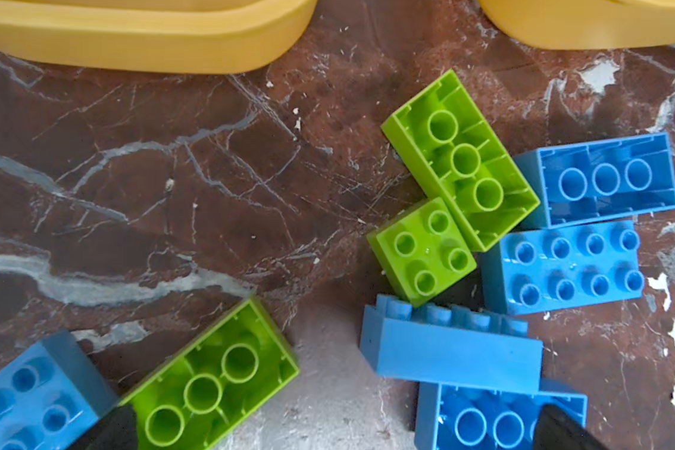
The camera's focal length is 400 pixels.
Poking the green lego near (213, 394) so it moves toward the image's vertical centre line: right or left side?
Left.
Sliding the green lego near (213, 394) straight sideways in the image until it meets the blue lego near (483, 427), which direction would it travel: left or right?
Right.
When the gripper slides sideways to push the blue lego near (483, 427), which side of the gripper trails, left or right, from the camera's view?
Left.
